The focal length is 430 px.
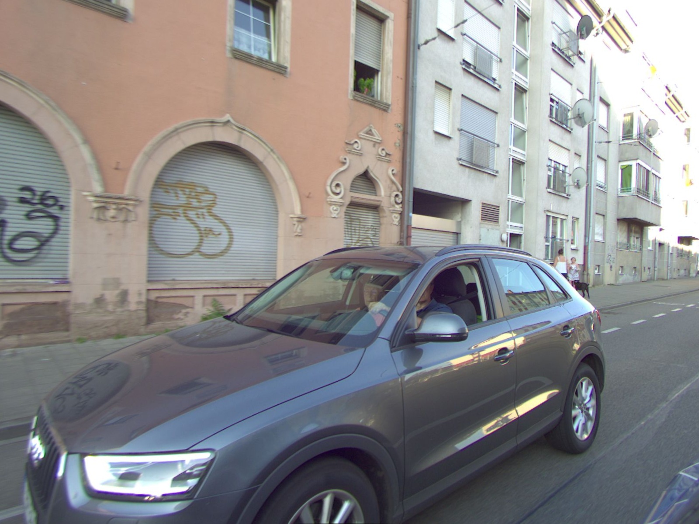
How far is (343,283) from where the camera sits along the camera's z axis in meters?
2.84

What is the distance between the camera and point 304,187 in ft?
29.8

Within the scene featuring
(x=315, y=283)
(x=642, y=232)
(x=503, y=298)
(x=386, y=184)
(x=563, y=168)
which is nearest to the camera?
(x=315, y=283)

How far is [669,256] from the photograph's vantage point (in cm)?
3127

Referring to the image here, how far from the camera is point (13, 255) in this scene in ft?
20.2

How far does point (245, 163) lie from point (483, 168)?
810 cm

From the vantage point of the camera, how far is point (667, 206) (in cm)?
3035

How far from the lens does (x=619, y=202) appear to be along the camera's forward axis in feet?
75.5

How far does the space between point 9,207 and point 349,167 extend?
6246 mm

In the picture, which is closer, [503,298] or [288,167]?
[503,298]

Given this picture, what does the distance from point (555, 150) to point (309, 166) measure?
12.5 metres

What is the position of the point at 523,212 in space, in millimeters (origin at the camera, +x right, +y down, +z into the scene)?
(6748, -1870, 16910)

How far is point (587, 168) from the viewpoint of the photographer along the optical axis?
1967cm

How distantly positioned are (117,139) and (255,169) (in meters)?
2.56

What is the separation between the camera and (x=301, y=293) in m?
3.35

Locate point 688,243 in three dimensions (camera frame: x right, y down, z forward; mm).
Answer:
(28127, -1444, 36386)

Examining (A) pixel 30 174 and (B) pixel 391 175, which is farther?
(B) pixel 391 175

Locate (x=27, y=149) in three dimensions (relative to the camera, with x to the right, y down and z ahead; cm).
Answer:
(-469, -158, 623)

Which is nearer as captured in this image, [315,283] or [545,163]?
[315,283]

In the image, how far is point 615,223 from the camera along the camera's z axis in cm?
2265

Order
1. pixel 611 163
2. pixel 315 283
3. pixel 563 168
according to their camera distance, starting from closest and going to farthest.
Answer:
pixel 315 283, pixel 563 168, pixel 611 163

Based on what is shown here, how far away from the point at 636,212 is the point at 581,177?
7361 mm

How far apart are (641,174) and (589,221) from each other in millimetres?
5835
